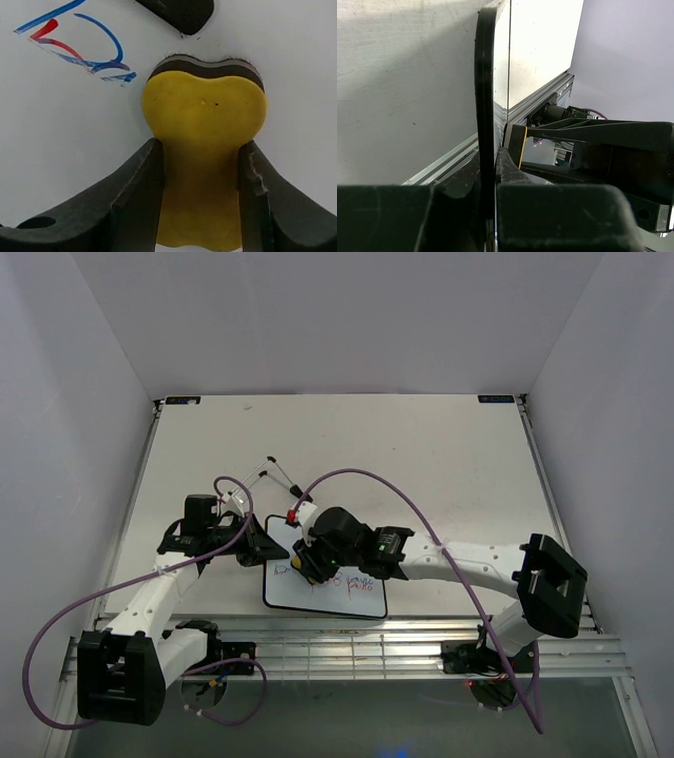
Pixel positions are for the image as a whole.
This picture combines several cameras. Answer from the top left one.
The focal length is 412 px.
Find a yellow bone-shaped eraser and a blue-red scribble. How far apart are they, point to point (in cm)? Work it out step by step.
Yellow bone-shaped eraser: at (198, 119), depth: about 13.1 cm
Blue-red scribble: at (77, 45), depth: about 13.5 cm
Gap in the image plane: about 4.7 cm
Depth gap = 13.5 - 13.1 = 0.4 cm
Straight-line distance = sqrt(gap in the image plane^2 + depth gap^2) = sqrt(4.7^2 + 0.4^2) = 4.7 cm
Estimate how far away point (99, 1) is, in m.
0.129
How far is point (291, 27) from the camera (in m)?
0.142
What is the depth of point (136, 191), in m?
0.095
